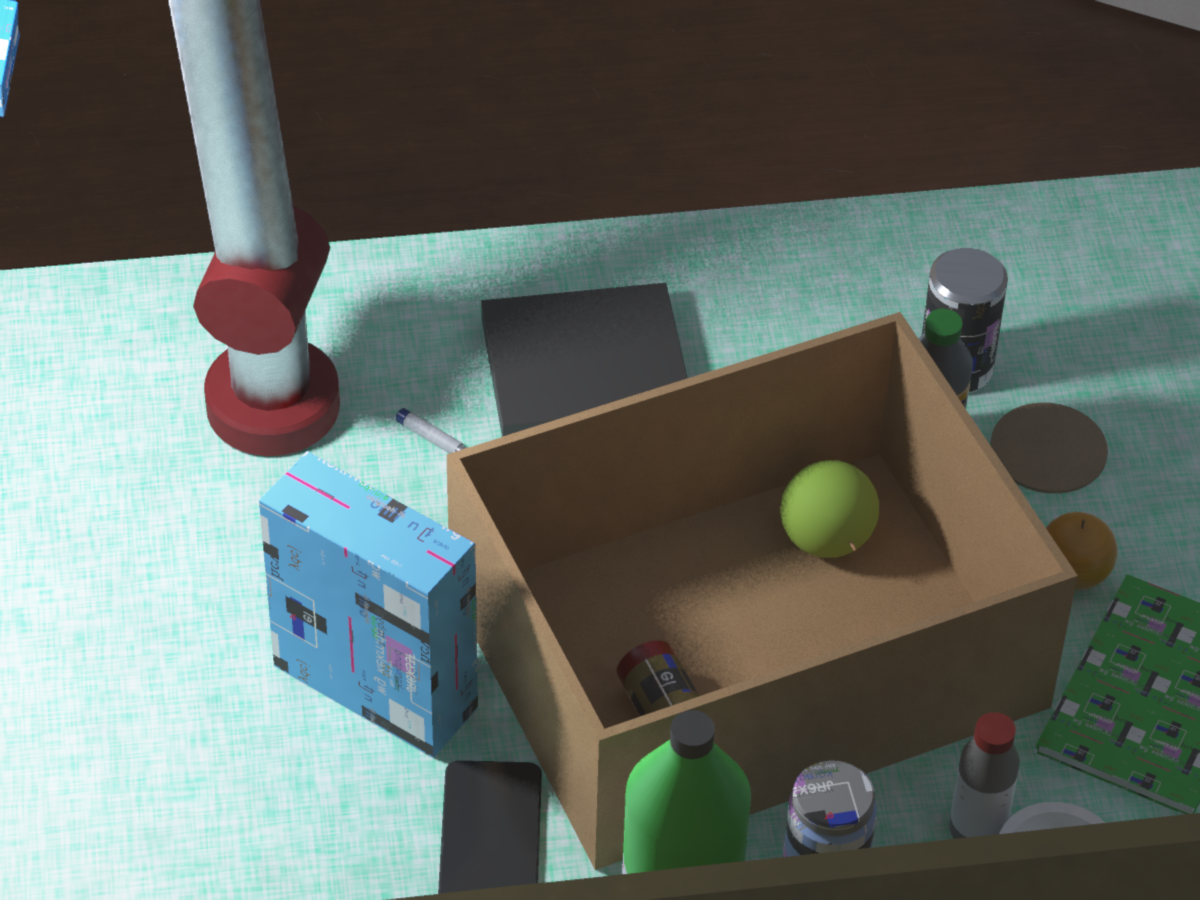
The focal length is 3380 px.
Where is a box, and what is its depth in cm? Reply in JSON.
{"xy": [578, 350], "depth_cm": 292.9}
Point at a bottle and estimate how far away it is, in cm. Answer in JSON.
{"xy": [985, 779], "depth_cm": 255.6}
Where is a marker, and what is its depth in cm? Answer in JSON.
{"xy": [428, 431], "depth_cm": 288.2}
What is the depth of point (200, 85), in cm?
259.2
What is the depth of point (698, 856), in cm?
235.6
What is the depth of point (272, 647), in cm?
271.2
